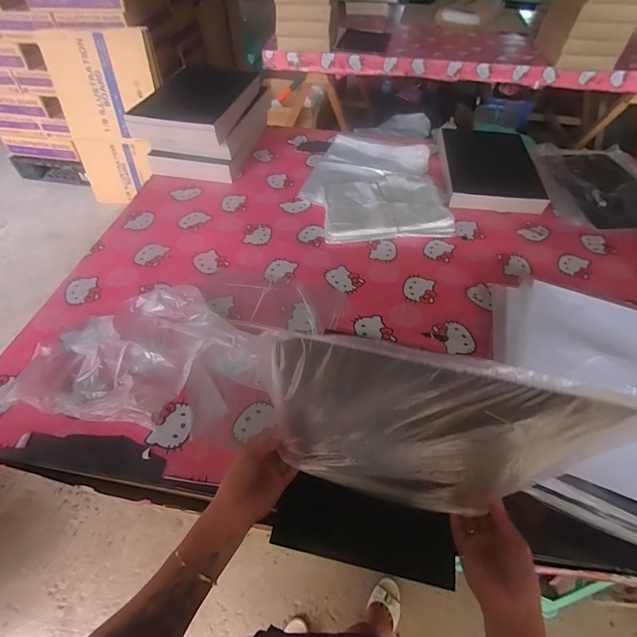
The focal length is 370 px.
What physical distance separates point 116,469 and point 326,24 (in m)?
2.259

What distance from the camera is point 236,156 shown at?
3.959 ft

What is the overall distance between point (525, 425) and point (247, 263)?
2.420ft

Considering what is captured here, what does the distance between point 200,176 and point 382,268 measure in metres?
0.668

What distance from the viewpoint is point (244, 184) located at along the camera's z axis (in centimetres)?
113.9

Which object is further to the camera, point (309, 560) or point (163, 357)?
point (309, 560)

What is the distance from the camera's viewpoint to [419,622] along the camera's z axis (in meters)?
1.188

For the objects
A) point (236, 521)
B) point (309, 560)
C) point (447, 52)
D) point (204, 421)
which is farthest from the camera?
point (447, 52)

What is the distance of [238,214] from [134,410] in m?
0.626

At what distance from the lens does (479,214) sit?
1.054m

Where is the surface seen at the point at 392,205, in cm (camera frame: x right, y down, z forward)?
(20.3, -31.0, 101.1)

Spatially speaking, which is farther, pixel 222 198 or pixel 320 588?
pixel 320 588

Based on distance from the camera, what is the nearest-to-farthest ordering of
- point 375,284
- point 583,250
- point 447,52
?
point 375,284 < point 583,250 < point 447,52

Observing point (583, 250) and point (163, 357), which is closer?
point (163, 357)

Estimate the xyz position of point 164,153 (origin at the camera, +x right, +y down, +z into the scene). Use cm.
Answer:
(-48.2, -51.7, 115.6)

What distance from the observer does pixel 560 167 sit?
1.181 meters

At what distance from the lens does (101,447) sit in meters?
0.616

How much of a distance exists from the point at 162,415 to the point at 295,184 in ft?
2.607

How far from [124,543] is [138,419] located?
1.044 meters

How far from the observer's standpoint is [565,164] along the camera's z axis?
118.8 centimetres

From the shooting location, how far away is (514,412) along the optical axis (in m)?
0.273

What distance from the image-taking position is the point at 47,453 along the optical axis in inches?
24.13

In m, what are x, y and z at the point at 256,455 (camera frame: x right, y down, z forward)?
(-0.083, 0.184, 0.494)
